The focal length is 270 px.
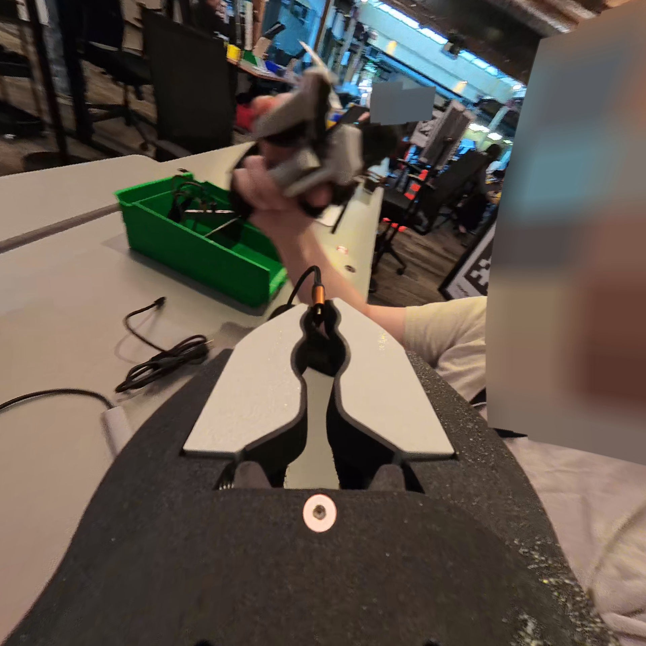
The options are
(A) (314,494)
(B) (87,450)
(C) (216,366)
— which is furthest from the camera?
(B) (87,450)

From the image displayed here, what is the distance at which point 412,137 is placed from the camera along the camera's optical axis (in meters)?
2.481

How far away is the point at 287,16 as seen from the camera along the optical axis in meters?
4.974

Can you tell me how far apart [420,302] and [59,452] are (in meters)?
2.424

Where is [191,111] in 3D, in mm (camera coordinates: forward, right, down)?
(1266, -615, -986)

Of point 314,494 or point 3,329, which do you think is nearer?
point 314,494

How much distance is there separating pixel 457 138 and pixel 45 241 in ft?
6.352

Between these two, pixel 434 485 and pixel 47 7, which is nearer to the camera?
pixel 434 485

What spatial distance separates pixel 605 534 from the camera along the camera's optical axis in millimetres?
229

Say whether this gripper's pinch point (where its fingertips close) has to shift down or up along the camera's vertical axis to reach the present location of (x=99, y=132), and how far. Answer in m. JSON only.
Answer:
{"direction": "up", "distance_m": 1.599}

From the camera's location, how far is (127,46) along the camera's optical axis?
13.453ft

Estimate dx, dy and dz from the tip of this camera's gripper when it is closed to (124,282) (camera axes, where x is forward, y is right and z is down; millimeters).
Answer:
(302, -326, -58)

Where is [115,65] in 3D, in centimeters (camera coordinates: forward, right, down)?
(202.8, -155.2, -193.0)

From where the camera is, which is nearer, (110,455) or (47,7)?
(110,455)

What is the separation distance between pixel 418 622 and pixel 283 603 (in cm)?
1.9

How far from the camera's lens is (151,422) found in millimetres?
69

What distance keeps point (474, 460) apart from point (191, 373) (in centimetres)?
39.4

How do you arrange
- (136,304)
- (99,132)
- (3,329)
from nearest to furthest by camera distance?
1. (3,329)
2. (136,304)
3. (99,132)

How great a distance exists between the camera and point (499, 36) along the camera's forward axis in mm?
4319

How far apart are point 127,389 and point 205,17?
395.4cm

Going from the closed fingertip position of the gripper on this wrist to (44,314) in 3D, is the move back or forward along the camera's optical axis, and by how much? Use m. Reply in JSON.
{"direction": "forward", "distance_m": 0.217}

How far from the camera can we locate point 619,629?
195 mm

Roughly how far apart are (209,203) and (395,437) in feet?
2.209

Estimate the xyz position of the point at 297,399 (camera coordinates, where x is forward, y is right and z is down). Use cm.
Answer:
(7.6, -0.7, 2.1)

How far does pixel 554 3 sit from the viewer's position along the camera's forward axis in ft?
12.251

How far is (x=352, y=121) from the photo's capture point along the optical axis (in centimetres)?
217.6

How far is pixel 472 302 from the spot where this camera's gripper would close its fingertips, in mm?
388
